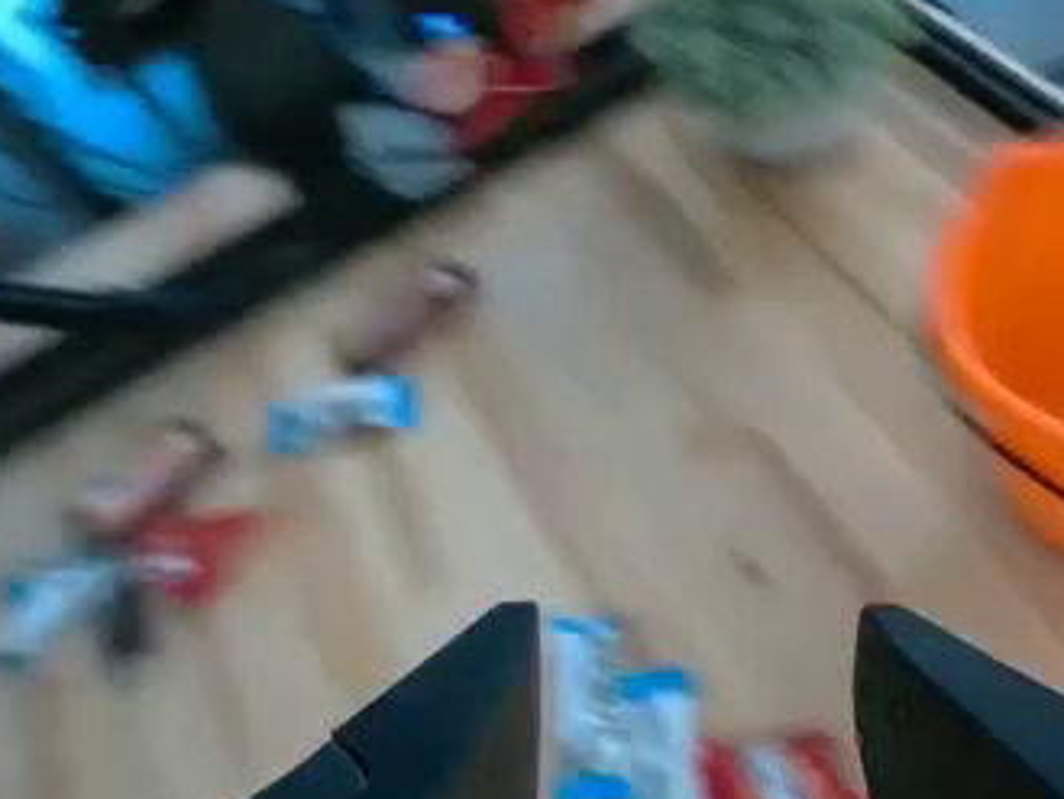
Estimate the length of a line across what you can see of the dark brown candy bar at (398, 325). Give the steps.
True span ≈ 10.0 cm
Opposite edges: (343, 369), (470, 270)
Span in the image = sqrt((470 - 343)^2 + (369 - 270)^2) = 161 px
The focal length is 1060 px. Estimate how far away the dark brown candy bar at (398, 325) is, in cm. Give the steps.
Distance = focal length * true span / span in the image = 1060 * 10.0 / 161 = 65.8 cm
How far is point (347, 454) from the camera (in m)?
0.62
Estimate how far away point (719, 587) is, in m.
0.51
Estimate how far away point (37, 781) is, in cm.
55.4
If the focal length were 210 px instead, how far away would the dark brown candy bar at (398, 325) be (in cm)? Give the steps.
Distance = focal length * true span / span in the image = 210 * 10.0 / 161 = 13.0 cm
